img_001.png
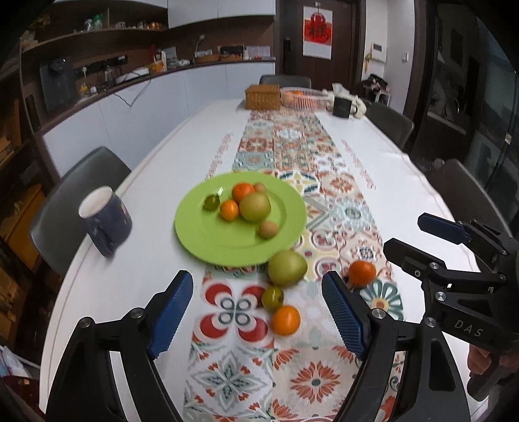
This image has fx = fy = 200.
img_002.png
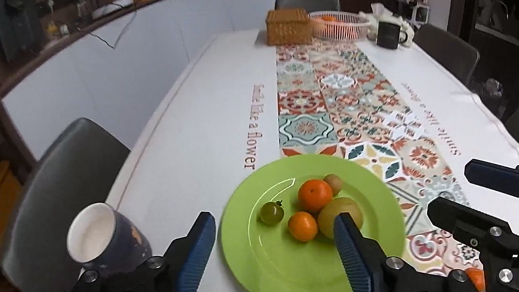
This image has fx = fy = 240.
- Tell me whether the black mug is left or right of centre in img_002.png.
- Right.
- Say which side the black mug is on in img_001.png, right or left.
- Left.
